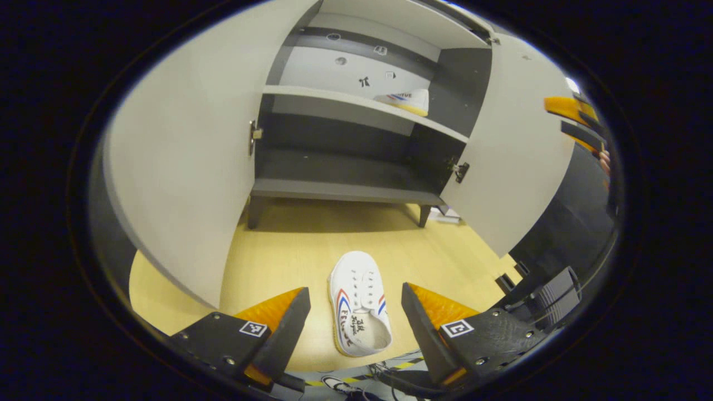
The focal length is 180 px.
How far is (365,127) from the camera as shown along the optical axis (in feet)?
1.84

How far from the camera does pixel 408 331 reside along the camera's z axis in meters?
0.23

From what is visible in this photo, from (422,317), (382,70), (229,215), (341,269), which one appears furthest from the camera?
(382,70)

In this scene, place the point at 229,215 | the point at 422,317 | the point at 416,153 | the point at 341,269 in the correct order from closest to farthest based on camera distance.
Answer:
the point at 422,317
the point at 229,215
the point at 341,269
the point at 416,153

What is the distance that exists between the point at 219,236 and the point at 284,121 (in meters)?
0.45

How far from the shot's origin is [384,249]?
41.1 cm

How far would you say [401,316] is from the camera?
0.27 meters

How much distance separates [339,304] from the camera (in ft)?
0.72

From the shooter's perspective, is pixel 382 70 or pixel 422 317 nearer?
pixel 422 317

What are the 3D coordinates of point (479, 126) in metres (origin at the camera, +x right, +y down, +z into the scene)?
(0.314, -0.225, 0.332)

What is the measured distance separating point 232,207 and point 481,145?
530 millimetres

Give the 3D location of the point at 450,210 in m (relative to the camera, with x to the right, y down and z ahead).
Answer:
(0.337, 0.027, 0.578)

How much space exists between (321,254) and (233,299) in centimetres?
21.1

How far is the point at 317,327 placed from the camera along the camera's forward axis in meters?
0.21

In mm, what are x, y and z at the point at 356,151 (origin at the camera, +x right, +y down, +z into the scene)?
(-3, -208, 604)

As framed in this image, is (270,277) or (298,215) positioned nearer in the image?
(270,277)

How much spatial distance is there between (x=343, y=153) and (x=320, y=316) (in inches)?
20.64

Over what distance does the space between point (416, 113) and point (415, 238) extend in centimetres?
38.0

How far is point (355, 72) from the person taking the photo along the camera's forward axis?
1.276 ft

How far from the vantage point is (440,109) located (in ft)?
1.49

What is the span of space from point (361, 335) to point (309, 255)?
21.1 centimetres

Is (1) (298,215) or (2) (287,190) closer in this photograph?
(2) (287,190)

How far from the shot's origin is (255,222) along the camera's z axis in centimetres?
35.0
